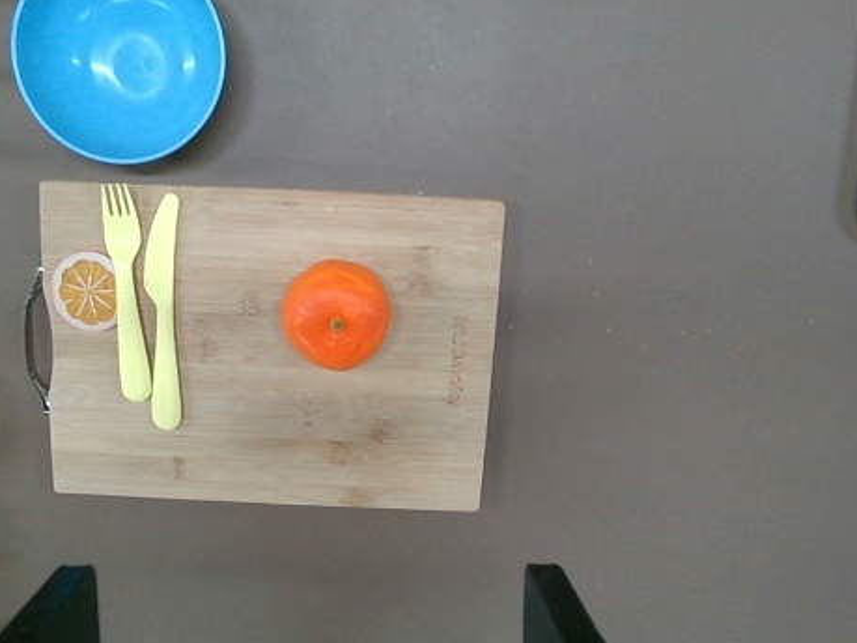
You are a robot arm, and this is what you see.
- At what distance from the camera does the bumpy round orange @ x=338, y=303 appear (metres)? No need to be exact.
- approx. 0.47 metres
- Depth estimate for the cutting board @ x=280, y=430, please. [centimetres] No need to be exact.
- approx. 55 centimetres
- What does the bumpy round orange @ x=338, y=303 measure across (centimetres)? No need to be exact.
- approx. 7 centimetres
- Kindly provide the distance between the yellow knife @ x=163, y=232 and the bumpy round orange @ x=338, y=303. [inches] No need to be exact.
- approx. 6 inches
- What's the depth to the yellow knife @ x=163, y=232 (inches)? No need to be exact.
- approx. 20 inches
